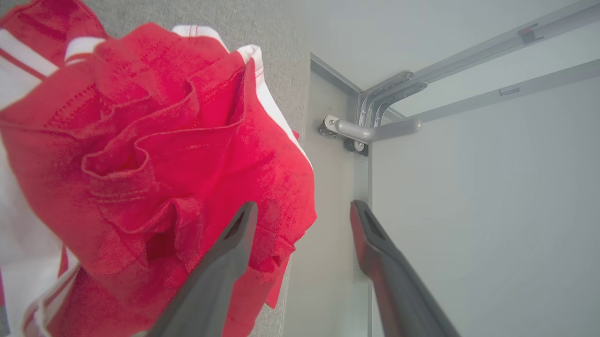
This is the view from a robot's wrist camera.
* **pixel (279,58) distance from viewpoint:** 24 centimetres
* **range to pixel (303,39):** 27 centimetres
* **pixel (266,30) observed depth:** 24 centimetres
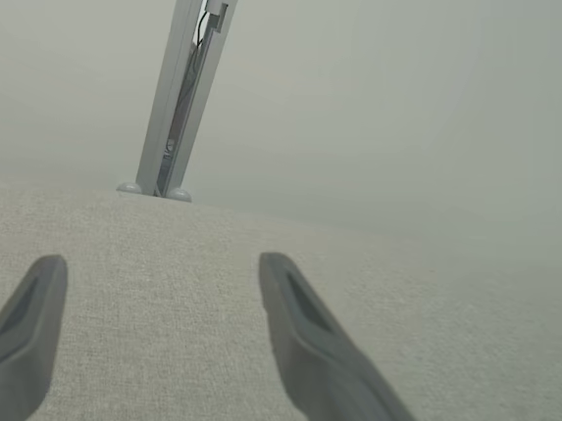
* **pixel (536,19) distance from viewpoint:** 75 centimetres
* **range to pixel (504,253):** 94 centimetres
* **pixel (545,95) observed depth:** 81 centimetres
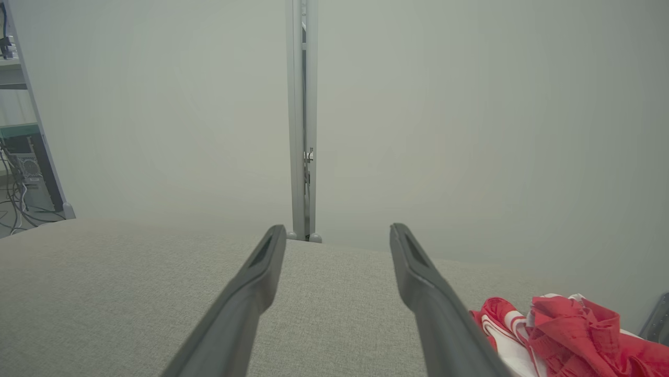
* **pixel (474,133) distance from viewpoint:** 62 centimetres
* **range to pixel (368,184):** 72 centimetres
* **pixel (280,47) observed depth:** 66 centimetres
